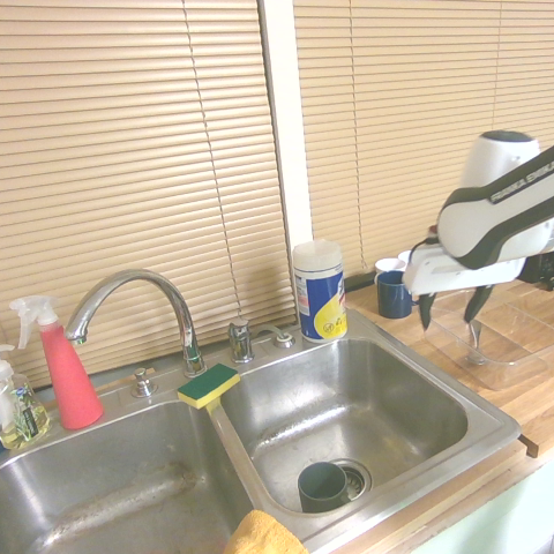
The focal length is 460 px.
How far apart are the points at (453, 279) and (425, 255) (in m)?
0.076
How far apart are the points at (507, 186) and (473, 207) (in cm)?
4.8
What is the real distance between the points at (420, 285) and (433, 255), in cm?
5.6
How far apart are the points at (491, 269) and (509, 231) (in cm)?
25.7
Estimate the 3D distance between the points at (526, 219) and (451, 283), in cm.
27.1
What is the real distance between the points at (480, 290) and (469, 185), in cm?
21.6
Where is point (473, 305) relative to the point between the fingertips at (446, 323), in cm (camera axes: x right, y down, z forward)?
4.3, -3.4, -2.0
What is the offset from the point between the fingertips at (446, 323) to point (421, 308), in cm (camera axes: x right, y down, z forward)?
-5.0, -2.9, -3.5
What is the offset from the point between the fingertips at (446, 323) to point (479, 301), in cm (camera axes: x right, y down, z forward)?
5.0, -4.1, -3.0
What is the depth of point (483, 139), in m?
0.597
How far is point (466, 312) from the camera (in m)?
0.818
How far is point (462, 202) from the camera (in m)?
0.530
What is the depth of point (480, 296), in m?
0.775
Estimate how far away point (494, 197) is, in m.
0.491
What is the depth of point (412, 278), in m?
0.699
